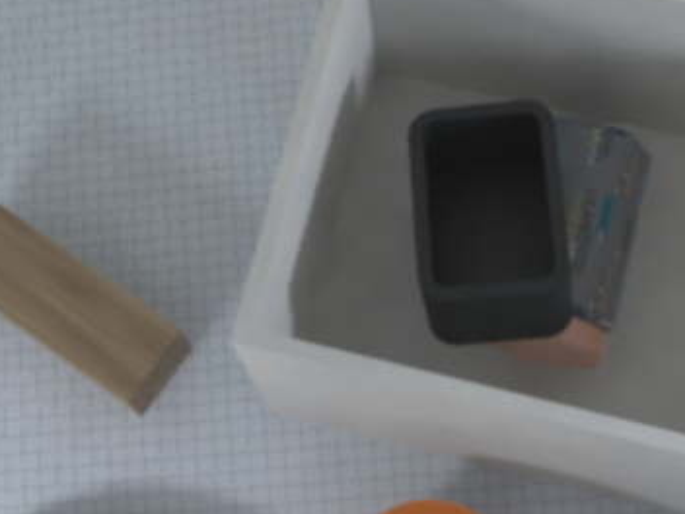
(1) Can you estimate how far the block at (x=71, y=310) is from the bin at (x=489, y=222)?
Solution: 21.4 cm.
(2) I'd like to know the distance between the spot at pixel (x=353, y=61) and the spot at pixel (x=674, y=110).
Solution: 16.8 cm.
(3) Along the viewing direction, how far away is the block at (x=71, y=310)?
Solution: 88.6 cm.
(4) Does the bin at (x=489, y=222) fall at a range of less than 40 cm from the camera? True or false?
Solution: False.
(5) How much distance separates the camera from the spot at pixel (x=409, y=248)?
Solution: 92.4 cm.
